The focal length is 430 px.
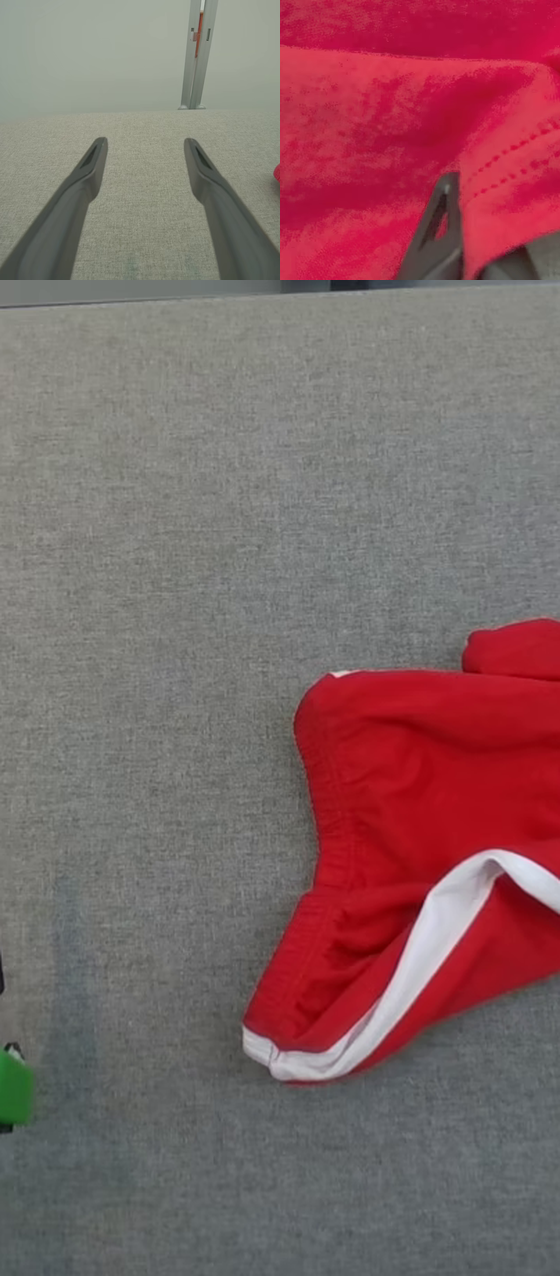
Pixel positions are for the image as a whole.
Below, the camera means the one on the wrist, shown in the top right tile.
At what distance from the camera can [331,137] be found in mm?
106

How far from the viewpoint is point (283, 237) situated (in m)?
0.112

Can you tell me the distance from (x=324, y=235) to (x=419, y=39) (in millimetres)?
56

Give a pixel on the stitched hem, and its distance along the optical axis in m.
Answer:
(553, 135), 0.084 m

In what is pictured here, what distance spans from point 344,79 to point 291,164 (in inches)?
0.97

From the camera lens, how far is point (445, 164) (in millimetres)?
109

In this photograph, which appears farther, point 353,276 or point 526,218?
point 353,276

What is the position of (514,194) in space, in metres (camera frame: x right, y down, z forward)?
(0.019, 0.011, 0.084)

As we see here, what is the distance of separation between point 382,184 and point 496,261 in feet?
0.148

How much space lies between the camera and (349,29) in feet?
0.365

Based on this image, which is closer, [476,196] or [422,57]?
[476,196]

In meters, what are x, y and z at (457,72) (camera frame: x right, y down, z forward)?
(0.009, -0.016, 0.101)

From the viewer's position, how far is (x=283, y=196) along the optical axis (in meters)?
0.109

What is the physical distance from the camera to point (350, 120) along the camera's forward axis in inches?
4.12

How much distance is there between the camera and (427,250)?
7.8cm

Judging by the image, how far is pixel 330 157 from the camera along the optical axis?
0.352 ft
